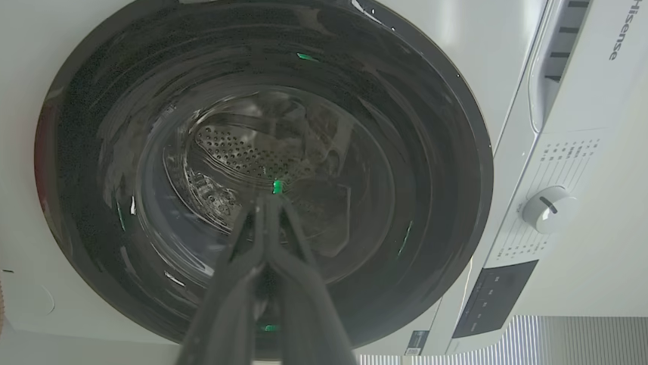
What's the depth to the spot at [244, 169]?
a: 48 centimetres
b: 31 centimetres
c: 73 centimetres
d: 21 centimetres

a

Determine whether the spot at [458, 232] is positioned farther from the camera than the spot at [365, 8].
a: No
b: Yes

b

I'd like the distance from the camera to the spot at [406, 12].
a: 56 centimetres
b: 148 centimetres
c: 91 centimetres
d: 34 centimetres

d

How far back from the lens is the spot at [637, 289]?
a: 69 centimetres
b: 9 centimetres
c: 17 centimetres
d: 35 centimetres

a

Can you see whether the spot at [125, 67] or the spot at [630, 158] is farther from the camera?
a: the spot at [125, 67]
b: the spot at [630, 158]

b

